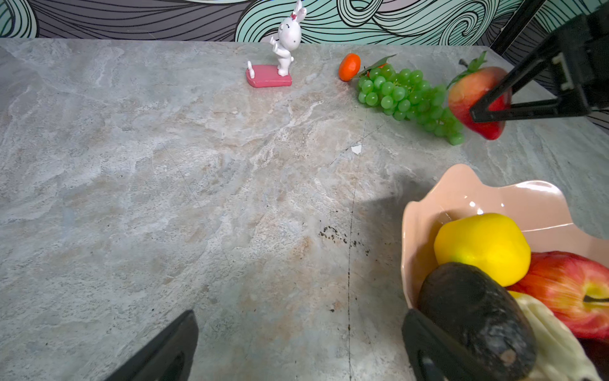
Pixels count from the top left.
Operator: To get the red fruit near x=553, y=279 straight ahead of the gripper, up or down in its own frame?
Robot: down
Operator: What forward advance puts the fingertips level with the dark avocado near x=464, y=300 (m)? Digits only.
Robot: 0.024
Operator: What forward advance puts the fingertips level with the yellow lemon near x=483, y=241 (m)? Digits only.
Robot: 0.073
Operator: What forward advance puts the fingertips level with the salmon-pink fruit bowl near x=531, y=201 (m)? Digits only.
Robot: 0.136
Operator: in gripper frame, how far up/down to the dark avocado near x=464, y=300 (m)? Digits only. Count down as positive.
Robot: 0.021
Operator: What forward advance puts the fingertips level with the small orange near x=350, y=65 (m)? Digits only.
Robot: 0.378
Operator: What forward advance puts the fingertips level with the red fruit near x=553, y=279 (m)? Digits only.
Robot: 0.058
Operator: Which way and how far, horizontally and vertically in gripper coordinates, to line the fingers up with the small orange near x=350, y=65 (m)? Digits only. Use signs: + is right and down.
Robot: (0.095, -0.111)
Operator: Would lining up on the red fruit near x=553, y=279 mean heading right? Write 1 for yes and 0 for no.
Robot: 1
